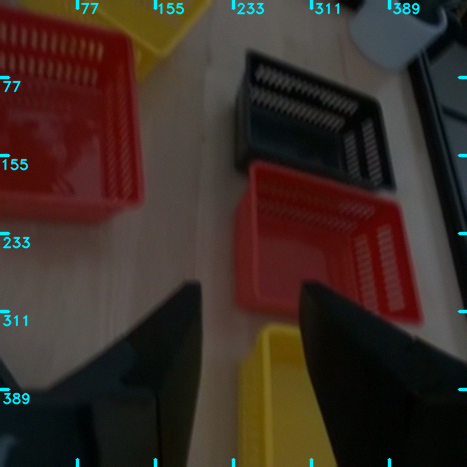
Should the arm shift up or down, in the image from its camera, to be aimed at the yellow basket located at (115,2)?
Direction: up.
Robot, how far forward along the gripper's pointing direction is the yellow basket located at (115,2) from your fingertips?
Something like 39 cm.
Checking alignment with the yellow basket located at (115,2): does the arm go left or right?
Left, I think.
